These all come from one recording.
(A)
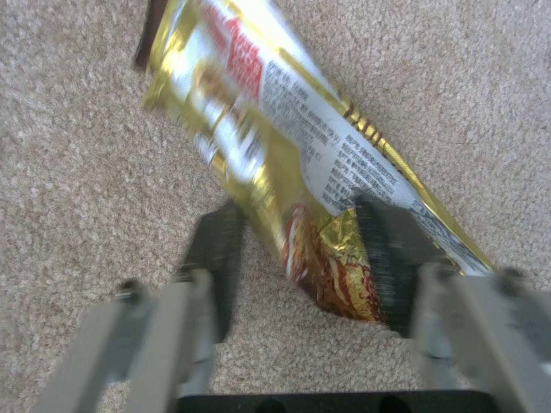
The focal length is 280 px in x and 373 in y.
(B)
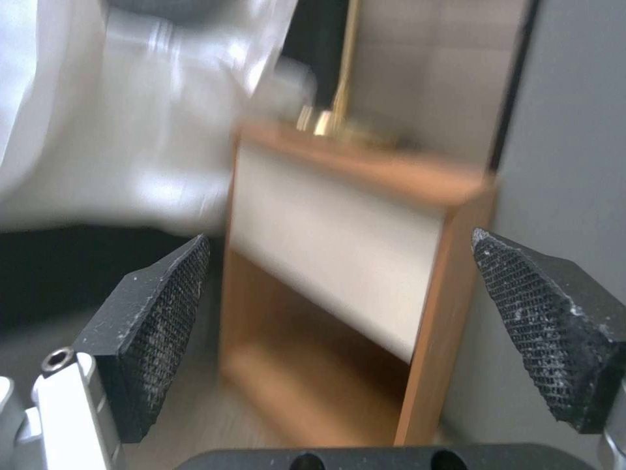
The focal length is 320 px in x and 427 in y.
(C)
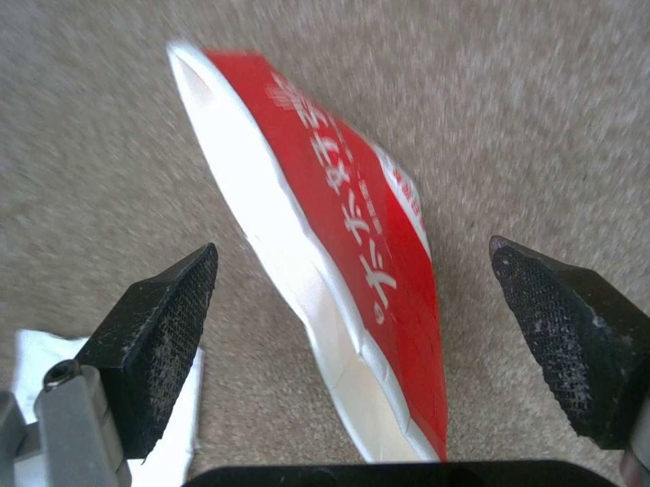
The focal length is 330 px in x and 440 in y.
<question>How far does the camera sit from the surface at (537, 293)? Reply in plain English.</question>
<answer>9.8 centimetres or so.</answer>
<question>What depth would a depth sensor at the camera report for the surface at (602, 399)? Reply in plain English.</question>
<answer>It's roughly 7.6 centimetres from the lens.</answer>
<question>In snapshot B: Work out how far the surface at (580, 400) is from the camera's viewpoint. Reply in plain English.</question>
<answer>The depth is 7.5 centimetres.</answer>
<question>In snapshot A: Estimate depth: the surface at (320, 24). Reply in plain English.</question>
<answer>15.1 centimetres from the camera.</answer>
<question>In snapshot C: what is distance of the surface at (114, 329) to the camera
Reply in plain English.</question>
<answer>Looks like 8.1 centimetres.</answer>
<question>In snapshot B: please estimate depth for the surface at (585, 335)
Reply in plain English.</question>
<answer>Close to 7.3 centimetres.</answer>
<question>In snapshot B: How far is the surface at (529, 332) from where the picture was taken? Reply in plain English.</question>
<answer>Depth: 9.1 centimetres.</answer>
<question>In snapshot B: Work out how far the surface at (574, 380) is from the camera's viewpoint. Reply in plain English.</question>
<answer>Estimated at 7.6 centimetres.</answer>
